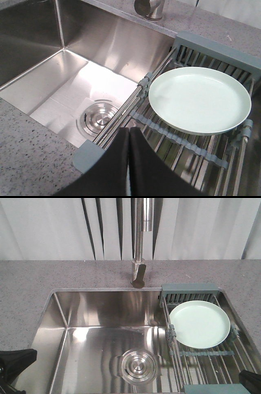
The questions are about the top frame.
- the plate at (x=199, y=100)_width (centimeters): 16.7
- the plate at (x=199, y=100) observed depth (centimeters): 38.0
